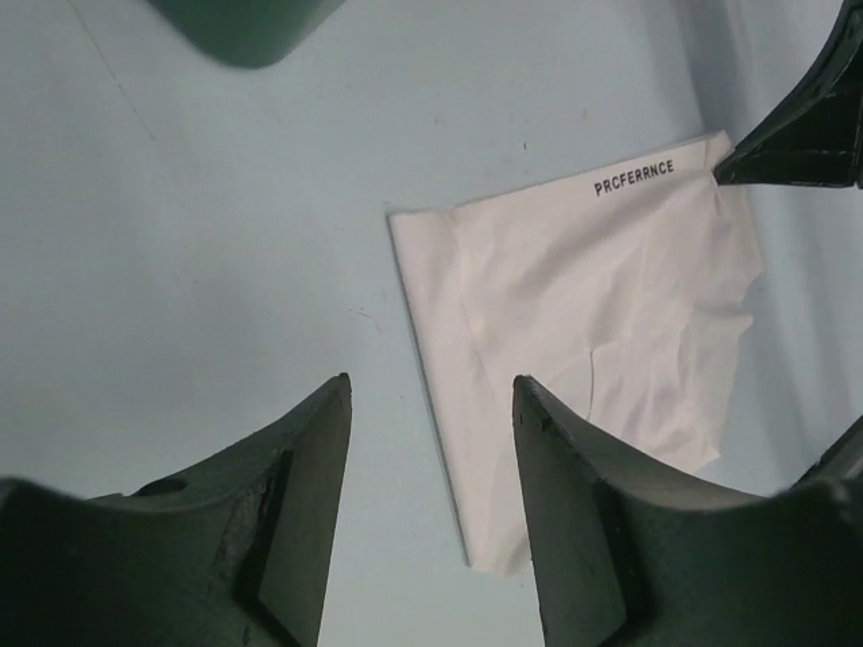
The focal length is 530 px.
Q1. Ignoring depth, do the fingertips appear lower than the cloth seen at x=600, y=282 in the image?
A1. Yes

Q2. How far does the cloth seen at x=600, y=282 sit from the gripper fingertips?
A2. Approx. 20.5 centimetres

